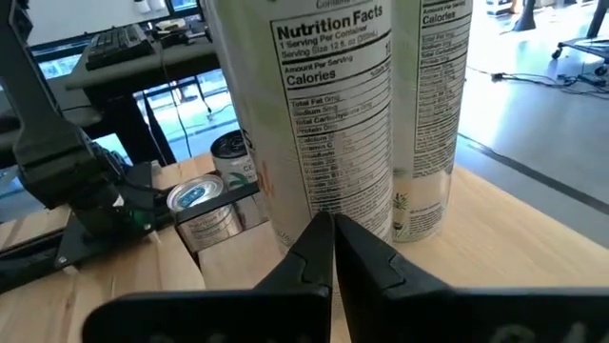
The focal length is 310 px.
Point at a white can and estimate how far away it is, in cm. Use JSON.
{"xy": [303, 50], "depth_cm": 7.8}
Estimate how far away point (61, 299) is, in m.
0.37
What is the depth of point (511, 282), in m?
0.15
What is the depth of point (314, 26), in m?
0.07
